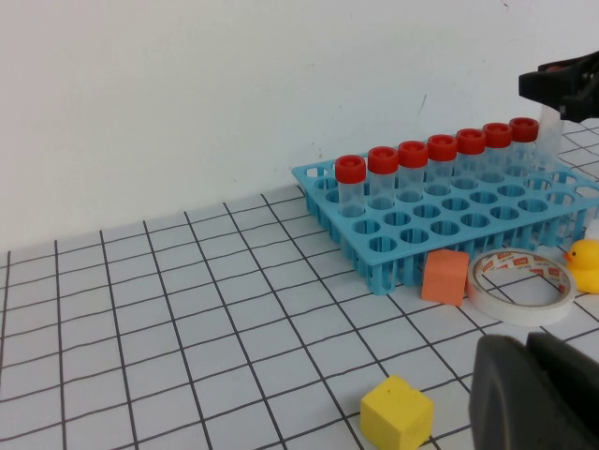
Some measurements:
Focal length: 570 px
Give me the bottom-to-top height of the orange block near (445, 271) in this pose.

0.032 meters.

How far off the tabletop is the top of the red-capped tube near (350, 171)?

0.094 meters.

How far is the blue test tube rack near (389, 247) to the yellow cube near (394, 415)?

0.181 meters.

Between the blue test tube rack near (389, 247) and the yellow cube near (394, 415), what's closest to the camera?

The yellow cube.

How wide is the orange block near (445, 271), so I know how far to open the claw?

0.035 meters.

